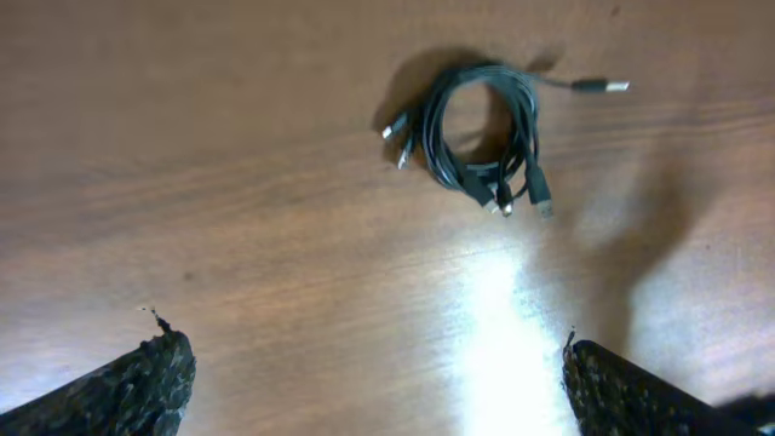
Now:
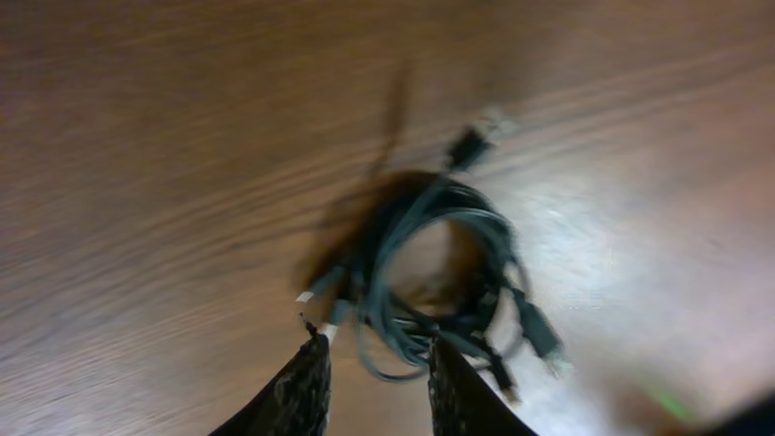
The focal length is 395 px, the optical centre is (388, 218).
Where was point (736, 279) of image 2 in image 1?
[723, 282]
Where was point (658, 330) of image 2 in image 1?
[660, 310]
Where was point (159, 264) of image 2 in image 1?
[342, 170]
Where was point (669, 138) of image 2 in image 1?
[675, 157]
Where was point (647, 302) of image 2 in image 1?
[653, 283]
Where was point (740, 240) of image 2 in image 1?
[726, 249]
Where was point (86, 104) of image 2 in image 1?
[332, 62]
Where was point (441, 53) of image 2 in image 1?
[533, 71]
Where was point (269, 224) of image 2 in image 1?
[412, 158]
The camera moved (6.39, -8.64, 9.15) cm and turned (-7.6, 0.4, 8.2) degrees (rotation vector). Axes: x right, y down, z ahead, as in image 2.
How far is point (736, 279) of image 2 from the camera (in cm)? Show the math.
Same point in image 1: (723, 282)
Lens distortion: small
Corrected for the turn = (723, 282) rotated by (7.6, -0.4, -8.2) degrees = (719, 182)
Parallax in y = 182 - 279 = -97 px
Pixels from centre = 182 - 218 = -36 px
Depth = (focal length × move down - pixels from centre × move ahead) / parallax = (395 × (-8.64) - (-36) × 9.15) / (-97) = (-3412.8 - (-329.4)) / (-97) = -3083.4 / (-97) = 31.8 cm
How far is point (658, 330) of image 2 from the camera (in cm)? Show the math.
Same point in image 1: (660, 310)
Lens distortion: small
Corrected for the turn = (660, 310) rotated by (7.6, -0.4, -8.2) degrees = (658, 218)
Parallax in y = 218 - 330 = -112 px
Pixels from centre = 218 - 218 = 0 px
Depth = (focal length × move down - pixels from centre × move ahead) / parallax = (395 × (-8.64) - 0 × 9.15) / (-112) = (-3412.8 - 0) / (-112) = -3412.8 / (-112) = 30.5 cm
